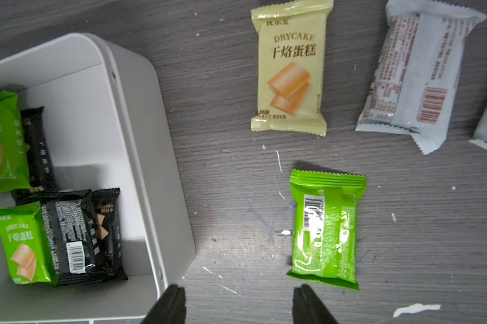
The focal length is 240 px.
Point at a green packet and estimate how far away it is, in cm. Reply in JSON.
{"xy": [327, 194], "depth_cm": 17.7}
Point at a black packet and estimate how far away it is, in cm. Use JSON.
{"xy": [43, 183], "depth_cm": 21.6}
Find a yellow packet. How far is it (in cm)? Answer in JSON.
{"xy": [289, 25], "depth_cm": 16.2}
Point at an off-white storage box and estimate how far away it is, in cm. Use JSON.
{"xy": [93, 83], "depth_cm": 21.3}
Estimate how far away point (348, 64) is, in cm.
17.1
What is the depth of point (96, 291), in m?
0.21
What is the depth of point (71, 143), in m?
0.22
